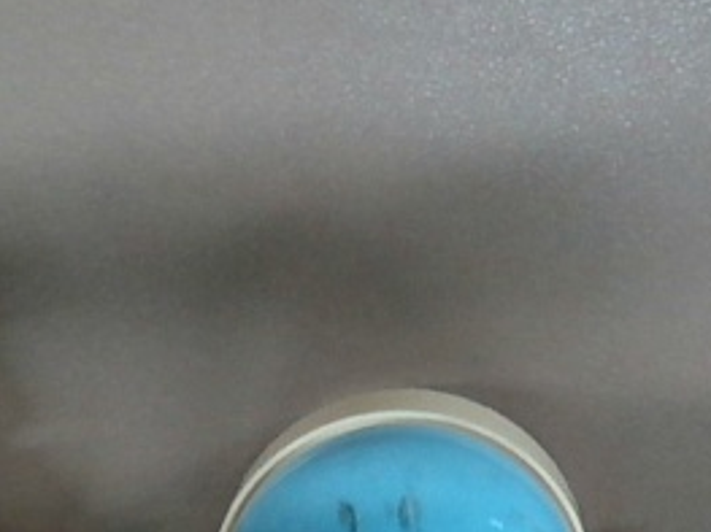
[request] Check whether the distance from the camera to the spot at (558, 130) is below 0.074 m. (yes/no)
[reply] no
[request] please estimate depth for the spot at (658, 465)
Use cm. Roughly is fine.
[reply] 18
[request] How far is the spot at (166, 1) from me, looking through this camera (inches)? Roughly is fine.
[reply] 7
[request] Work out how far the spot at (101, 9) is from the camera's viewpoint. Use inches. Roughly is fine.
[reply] 7
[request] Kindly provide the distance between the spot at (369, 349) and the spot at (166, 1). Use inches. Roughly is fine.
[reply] 3
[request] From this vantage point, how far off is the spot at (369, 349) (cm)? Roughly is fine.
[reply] 18
